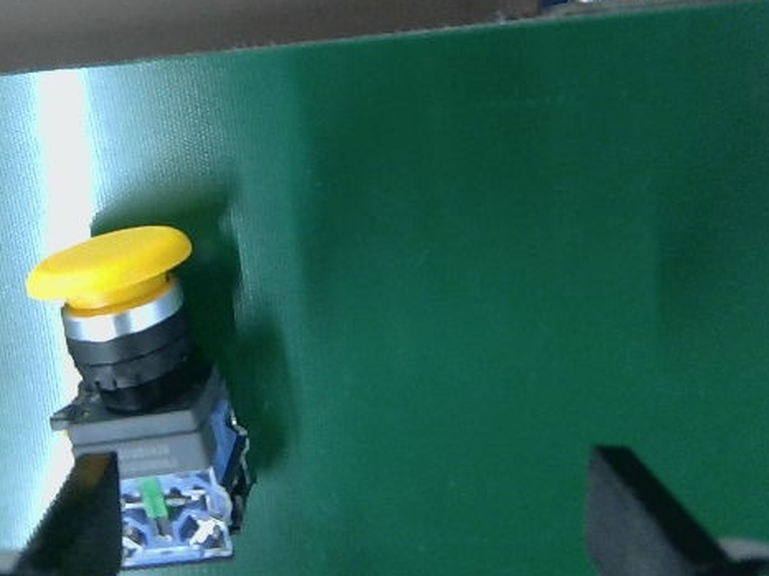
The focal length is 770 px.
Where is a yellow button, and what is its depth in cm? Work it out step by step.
Location: (114, 271)
Edge pixels: (28, 293), (188, 253)
Apparent size = sqrt((188 - 28)^2 + (293 - 253)^2) = 165 px
True size ≈ 3.8 cm
Depth = focal length * true size / apparent size = 770 * 3.8 / 165 = 17.7 cm
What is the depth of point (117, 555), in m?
0.14
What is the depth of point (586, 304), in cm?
19.5
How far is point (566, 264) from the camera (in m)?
0.19
